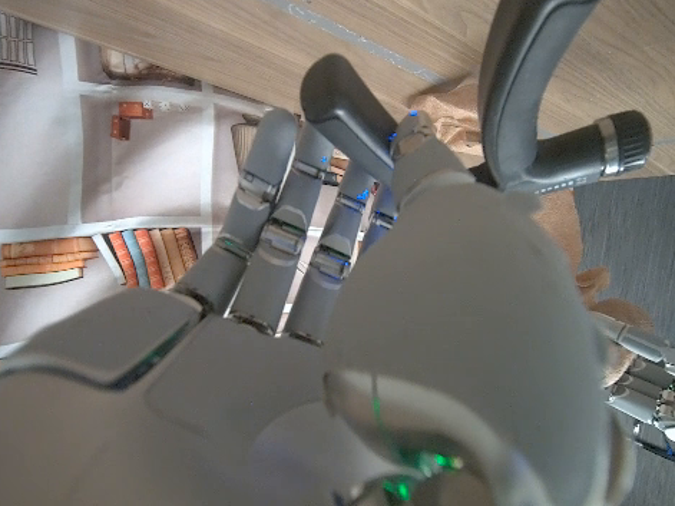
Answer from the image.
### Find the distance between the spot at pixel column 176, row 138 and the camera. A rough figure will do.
52 centimeters

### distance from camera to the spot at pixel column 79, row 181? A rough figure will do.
47 centimeters

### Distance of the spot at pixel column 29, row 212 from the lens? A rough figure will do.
46 centimeters

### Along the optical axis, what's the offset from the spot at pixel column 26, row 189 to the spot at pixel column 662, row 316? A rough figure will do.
106 centimeters

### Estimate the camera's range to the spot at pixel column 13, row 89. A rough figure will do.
43 centimeters

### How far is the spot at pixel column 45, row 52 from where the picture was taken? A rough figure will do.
44 centimeters

